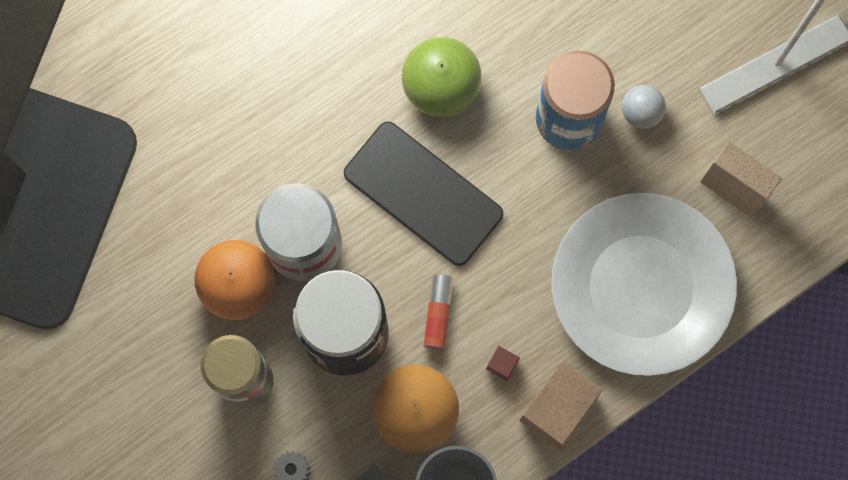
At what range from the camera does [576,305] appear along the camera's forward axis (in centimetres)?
161.4

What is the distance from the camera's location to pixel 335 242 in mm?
1562

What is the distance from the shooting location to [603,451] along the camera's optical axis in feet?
7.636

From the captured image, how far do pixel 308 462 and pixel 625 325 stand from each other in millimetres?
331

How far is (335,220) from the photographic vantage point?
5.035 ft

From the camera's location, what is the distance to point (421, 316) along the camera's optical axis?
1.625 metres

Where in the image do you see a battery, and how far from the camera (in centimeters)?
[438, 312], 160.4 centimeters

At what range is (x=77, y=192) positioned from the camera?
1.640 meters

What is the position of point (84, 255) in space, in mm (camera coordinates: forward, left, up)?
(1628, 329, -15)

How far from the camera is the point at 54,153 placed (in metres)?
1.648

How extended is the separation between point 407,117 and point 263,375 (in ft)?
1.020

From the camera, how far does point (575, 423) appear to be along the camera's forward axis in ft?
5.072

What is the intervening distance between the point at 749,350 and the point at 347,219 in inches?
35.56

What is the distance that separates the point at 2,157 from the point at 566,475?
1.044 meters

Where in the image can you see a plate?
(644, 284)

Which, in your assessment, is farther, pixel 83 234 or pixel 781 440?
pixel 781 440

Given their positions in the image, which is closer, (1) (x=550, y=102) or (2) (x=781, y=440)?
(1) (x=550, y=102)

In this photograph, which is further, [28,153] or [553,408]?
[28,153]

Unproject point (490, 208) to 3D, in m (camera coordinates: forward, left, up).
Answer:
(1.637, -0.065, 0.031)
